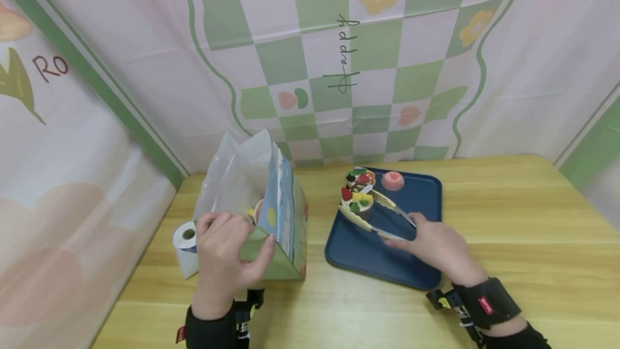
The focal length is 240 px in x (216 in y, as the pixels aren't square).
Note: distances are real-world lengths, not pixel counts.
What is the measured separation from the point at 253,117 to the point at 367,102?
261 mm

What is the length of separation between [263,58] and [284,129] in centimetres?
18.7

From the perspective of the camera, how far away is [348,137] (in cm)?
61.6

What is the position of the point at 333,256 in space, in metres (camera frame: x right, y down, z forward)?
(0.050, 0.191, 0.518)

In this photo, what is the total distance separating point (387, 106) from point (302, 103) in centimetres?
18.3

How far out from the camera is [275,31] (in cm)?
41.7

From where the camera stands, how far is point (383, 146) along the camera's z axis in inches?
25.24

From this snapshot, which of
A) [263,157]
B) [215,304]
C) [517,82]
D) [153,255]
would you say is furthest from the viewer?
[153,255]

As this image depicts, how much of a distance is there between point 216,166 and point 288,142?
0.261 meters

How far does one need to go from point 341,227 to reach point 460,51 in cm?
44.7

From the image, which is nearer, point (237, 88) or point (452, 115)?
point (237, 88)

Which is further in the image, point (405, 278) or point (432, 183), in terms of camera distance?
point (432, 183)

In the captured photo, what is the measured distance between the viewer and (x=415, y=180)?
63.3 centimetres

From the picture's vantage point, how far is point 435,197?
0.581 meters

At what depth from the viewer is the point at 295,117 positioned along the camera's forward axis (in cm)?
56.3

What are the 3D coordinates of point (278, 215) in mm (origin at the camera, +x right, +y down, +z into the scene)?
(-47, 68, 363)

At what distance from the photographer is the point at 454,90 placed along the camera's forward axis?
515 millimetres

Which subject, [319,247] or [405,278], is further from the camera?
[319,247]

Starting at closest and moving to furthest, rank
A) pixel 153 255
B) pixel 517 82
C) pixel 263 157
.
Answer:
pixel 263 157 → pixel 517 82 → pixel 153 255

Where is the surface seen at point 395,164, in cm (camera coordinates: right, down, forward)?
(23.6, -3.2, 68.5)

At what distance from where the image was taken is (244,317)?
0.319m

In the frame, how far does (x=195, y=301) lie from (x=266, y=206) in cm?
15.5

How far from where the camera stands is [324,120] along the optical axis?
1.877 ft
